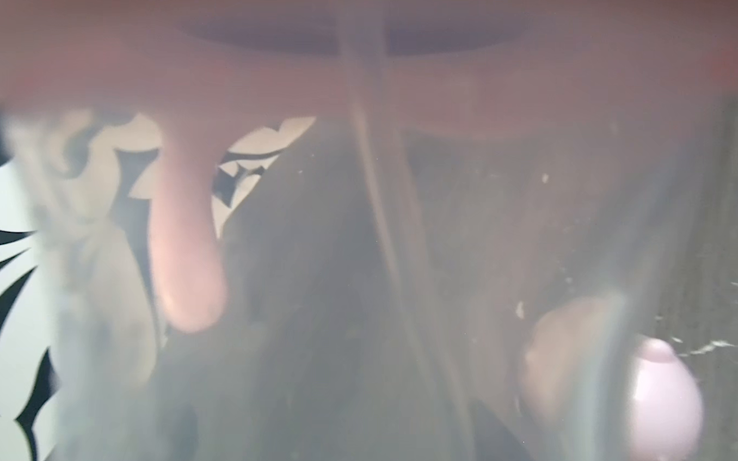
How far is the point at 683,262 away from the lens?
278 mm

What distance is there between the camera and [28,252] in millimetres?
420

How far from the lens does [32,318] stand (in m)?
0.428

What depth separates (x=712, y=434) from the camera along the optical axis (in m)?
0.222

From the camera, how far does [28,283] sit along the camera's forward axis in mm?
423

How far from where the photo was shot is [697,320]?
255mm

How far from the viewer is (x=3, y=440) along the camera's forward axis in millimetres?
413

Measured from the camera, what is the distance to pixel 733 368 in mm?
235

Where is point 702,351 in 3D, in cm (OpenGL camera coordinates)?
(19.5, -6.7, -24.4)

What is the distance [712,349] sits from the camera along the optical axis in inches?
9.57
